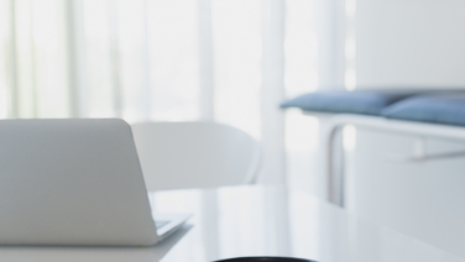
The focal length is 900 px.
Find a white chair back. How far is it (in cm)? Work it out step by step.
Pixel: (196, 155)
Endpoints: (137, 151), (260, 160)
Apparent size = √((260 - 137)² + (160 - 151)²) = 123 px
Real size ≈ 31.6 cm
Distance from the camera = focal length × real size / apparent size = 900 × 31.6 / 123 = 231.2 cm
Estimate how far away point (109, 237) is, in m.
1.037
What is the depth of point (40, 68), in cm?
310.7
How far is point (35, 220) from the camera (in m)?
1.029
